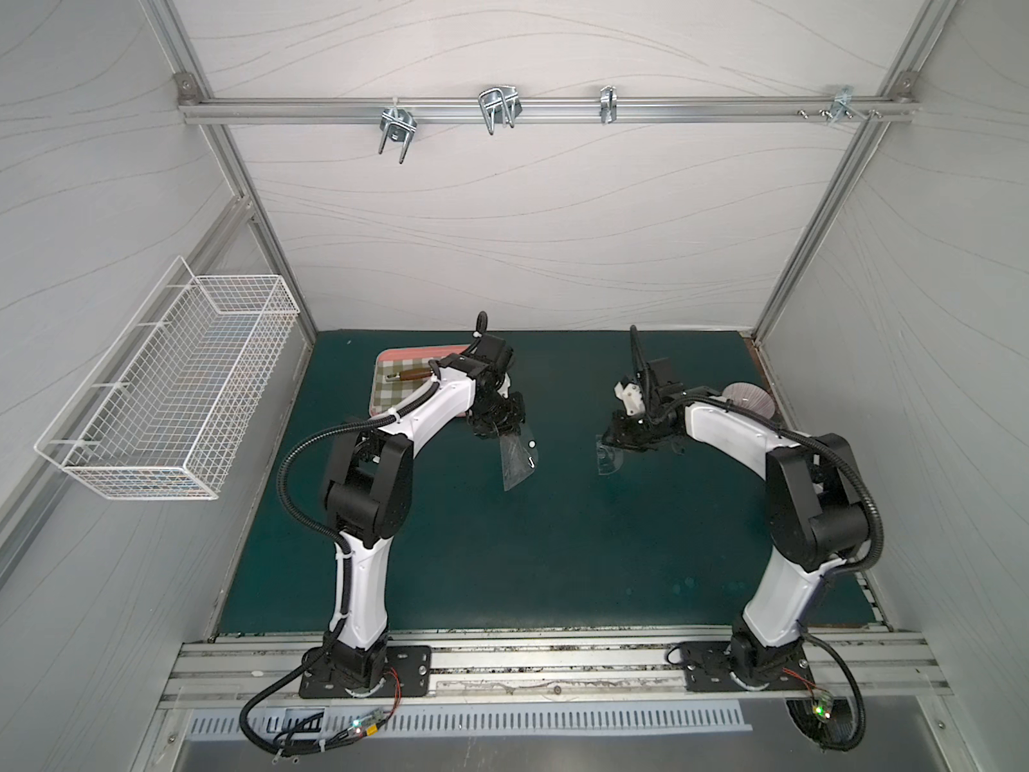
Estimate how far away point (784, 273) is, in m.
1.123
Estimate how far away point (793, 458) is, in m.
0.511
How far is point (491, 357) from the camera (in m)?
0.789
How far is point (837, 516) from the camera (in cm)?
50.7
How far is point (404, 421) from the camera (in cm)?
57.6
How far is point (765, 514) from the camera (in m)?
0.549
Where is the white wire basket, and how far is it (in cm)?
(164, 409), 69.3 cm
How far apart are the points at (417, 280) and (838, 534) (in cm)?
94.3
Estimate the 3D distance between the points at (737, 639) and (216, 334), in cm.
94.9
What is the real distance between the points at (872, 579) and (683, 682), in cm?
45.0
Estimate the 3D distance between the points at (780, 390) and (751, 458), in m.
0.713
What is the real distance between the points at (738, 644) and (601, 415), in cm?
40.4
